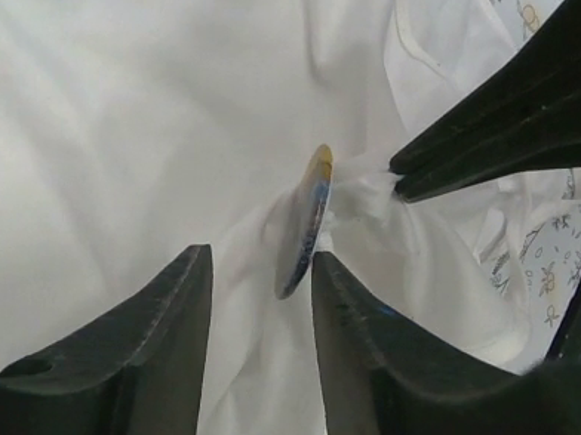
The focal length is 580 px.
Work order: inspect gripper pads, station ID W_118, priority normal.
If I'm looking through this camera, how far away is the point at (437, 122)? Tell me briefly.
Approximately 12.9 centimeters.

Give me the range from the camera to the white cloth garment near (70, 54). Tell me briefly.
Looks like 16.3 centimeters.

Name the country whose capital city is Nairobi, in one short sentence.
Nairobi is the capital of Kenya.

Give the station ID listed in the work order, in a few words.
W_118

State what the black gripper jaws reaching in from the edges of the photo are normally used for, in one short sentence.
They are used to grasp and hold objects.

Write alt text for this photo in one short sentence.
Black gripper jaws near a thin, shiny disc-like object on rumpled white fabric.

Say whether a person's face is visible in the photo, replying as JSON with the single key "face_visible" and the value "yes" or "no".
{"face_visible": "no"}

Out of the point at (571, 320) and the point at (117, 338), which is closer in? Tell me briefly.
The point at (117, 338) sits closer.

